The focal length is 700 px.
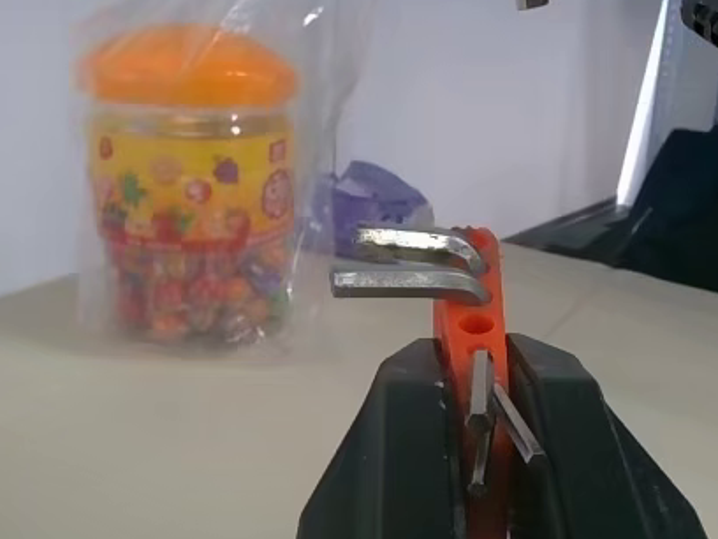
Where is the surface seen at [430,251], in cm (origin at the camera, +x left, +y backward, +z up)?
(-1.0, -9.2, 0.2)

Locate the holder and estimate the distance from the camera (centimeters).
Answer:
(474, 340), 8.4 centimeters

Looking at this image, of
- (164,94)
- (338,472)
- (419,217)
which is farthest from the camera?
(419,217)

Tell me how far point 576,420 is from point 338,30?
1.505 ft

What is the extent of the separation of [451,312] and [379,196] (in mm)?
611

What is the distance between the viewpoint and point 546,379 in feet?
0.25

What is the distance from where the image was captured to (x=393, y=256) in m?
0.09

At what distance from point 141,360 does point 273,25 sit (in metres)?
0.25

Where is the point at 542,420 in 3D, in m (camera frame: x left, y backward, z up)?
(-0.019, -0.070, -0.016)

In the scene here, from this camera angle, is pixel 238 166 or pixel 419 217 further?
pixel 419 217

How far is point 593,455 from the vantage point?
0.07 m

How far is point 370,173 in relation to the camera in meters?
0.71

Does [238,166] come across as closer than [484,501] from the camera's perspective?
No

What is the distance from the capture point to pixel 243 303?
1.558ft

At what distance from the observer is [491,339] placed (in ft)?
0.28

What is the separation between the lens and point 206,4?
1.569 ft

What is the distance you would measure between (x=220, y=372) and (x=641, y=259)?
58.4 cm

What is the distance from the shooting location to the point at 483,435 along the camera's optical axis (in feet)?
0.24
